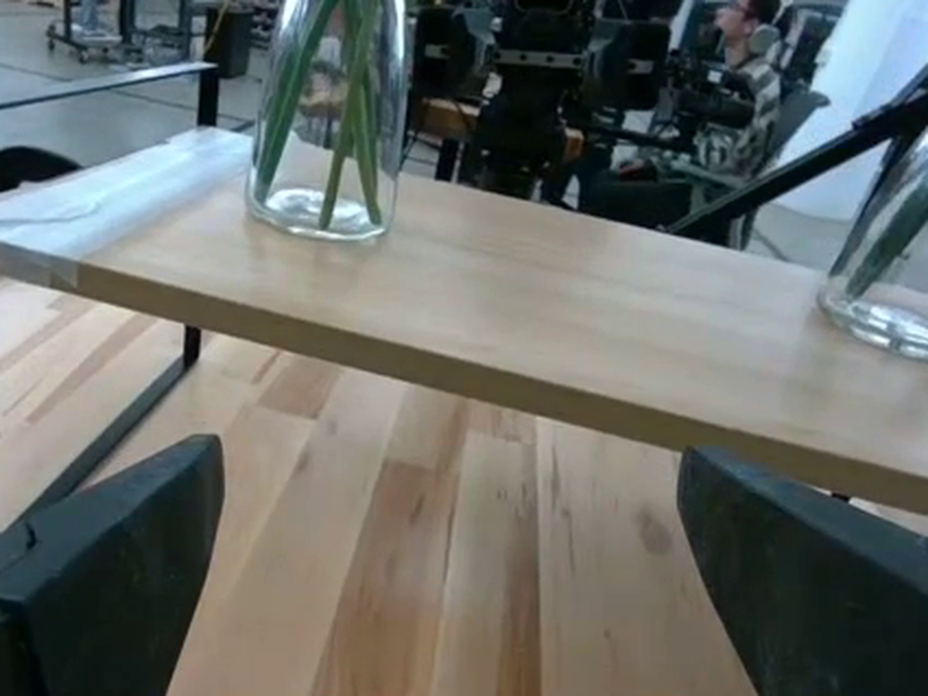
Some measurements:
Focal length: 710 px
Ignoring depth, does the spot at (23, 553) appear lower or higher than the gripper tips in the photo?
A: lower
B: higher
A
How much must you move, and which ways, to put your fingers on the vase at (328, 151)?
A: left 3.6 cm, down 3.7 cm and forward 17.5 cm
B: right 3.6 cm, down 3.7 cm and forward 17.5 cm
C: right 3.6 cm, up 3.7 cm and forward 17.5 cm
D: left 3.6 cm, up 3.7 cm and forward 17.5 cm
D
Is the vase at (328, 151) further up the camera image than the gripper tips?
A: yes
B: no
A
